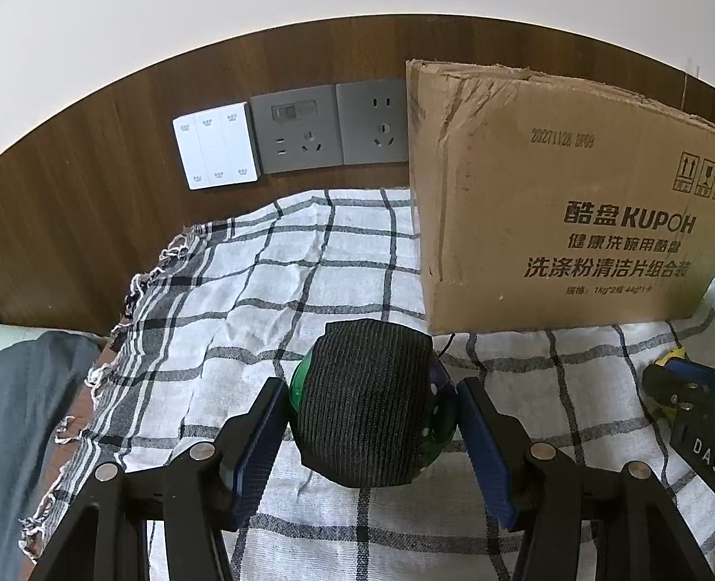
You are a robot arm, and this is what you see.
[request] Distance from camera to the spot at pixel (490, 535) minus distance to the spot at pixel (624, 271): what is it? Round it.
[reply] -5 centimetres
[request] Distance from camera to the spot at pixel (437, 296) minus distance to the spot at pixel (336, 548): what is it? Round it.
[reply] 7 centimetres
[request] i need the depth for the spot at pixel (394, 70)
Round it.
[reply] 28 centimetres
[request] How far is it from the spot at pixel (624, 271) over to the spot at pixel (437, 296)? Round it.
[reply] 12 centimetres
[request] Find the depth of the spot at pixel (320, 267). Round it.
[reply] 27 centimetres
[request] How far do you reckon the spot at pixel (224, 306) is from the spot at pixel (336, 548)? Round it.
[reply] 19 centimetres
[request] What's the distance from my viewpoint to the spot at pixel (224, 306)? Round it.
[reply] 25 centimetres
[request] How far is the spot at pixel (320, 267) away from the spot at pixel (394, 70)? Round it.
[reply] 20 centimetres
